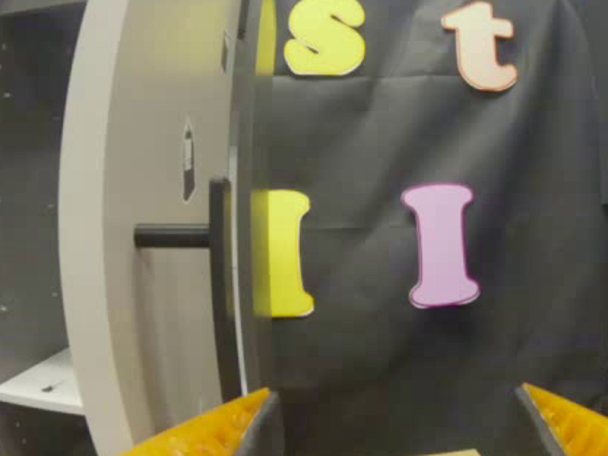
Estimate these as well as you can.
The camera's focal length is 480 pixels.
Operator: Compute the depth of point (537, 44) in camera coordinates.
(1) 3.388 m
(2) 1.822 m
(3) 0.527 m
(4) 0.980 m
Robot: (4)
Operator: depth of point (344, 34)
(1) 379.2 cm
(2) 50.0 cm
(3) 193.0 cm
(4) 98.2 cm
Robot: (4)
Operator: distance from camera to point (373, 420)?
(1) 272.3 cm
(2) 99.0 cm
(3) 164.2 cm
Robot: (2)
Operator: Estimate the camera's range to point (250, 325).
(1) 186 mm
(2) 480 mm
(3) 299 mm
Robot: (2)
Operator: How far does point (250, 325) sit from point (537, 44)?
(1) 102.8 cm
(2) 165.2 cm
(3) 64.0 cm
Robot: (1)
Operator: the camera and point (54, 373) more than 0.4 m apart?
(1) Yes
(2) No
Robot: (1)
